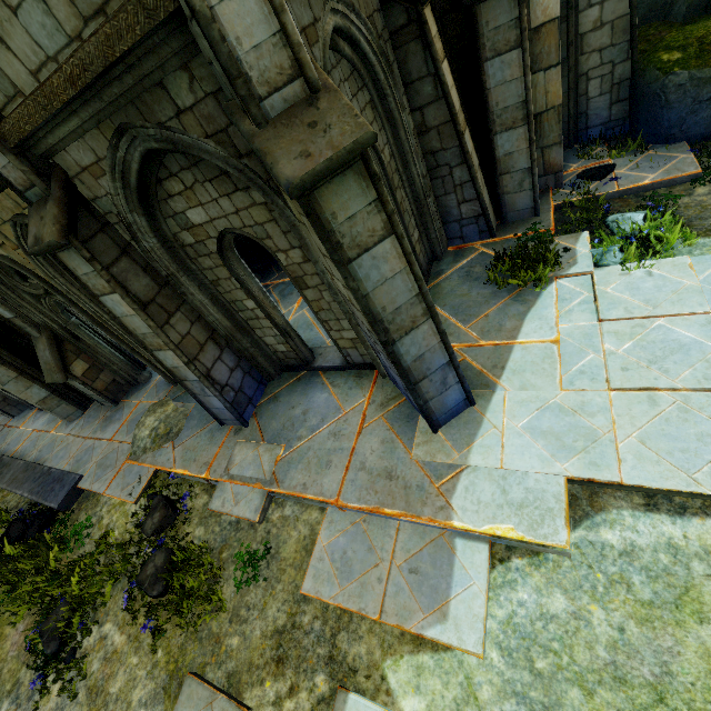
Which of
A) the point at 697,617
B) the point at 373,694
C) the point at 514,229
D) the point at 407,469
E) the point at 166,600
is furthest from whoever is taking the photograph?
the point at 514,229

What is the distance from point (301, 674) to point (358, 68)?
7542 mm

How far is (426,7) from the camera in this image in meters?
5.07

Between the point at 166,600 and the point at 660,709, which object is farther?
the point at 166,600

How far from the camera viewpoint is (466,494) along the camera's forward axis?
13.9 ft

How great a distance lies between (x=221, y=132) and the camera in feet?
10.9

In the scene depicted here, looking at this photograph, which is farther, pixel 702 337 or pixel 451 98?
pixel 451 98

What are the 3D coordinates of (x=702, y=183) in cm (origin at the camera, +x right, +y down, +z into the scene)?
(587, -290, 601)

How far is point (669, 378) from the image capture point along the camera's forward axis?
4109 millimetres

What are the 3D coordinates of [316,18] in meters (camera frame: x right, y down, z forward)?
(-0.39, -3.35, 3.54)

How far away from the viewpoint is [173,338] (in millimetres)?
5457

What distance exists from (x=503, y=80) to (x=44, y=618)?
37.5ft

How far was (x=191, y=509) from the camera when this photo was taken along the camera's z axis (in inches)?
242

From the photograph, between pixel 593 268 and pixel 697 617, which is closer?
pixel 697 617

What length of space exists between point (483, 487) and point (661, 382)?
2.38 m

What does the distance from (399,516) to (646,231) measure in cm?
588

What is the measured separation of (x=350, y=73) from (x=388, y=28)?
1.17 meters

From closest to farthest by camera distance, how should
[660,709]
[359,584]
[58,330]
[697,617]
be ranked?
[660,709], [697,617], [359,584], [58,330]

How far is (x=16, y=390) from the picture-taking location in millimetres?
8859

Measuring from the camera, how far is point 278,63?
2.66m

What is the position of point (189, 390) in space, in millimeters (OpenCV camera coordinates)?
(-2940, 619, 6293)

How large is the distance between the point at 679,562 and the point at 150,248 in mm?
7015

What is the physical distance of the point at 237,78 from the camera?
2578 mm
